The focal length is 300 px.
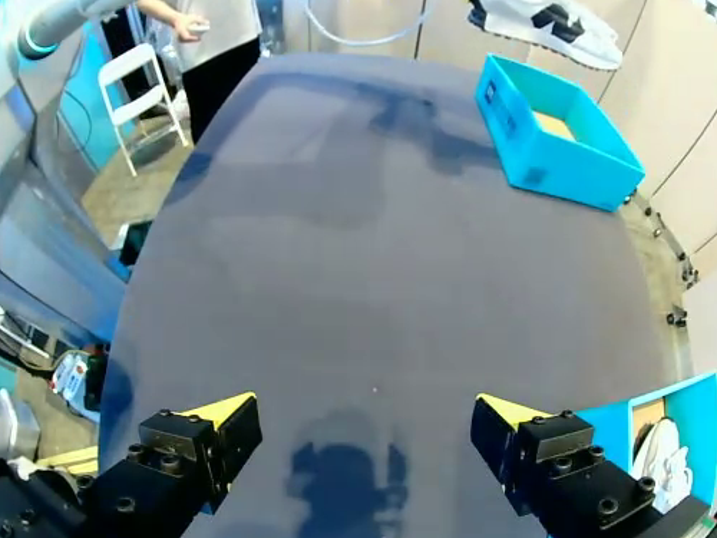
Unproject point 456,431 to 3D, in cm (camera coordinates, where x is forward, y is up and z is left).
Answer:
(30.7, -19.0, -11.6)

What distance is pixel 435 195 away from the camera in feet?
1.583

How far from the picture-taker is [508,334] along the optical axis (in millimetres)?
367

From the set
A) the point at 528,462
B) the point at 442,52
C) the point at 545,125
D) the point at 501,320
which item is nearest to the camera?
the point at 528,462

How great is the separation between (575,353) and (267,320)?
444mm

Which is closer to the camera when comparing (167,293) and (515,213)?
(167,293)

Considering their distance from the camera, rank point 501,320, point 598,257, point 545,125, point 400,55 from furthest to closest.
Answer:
point 400,55, point 545,125, point 598,257, point 501,320

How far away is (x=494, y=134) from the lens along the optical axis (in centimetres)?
57.2

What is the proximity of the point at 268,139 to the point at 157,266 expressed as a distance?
1.059 ft

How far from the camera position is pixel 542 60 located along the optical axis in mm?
1287

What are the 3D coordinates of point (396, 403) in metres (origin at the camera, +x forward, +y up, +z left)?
(0.324, -0.156, -0.044)

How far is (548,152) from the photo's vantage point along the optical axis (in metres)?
0.418

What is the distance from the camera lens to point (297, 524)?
0.810ft

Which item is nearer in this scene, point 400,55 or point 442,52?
point 442,52

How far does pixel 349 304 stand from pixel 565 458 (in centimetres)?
33.6

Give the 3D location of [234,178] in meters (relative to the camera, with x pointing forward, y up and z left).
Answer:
(0.495, 0.165, 0.222)

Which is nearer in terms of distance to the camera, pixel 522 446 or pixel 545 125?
pixel 522 446

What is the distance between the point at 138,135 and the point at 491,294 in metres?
2.757

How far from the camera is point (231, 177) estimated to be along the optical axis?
497 millimetres

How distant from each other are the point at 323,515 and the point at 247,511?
0.300 ft

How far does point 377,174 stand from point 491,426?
46.7 cm

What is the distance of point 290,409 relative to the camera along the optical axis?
12.48 inches

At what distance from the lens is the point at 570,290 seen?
0.403 metres
